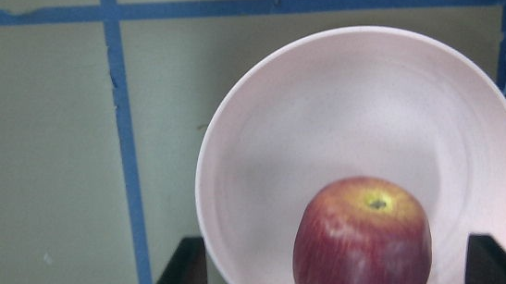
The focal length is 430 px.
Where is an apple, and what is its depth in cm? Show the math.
Location: (363, 244)
Edge pixels: (297, 233), (427, 276)
Span in the image = √((427 - 297)² + (276 - 233)²) = 137 px
Physical span ≈ 7.1 cm
Distance = focal length × physical span / span in the image = 430 × 7.1 / 137 = 22.3 cm
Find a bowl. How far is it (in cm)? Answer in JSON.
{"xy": [383, 102], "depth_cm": 26.3}
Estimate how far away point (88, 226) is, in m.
0.293
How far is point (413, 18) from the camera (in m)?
0.254
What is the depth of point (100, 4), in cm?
25.4
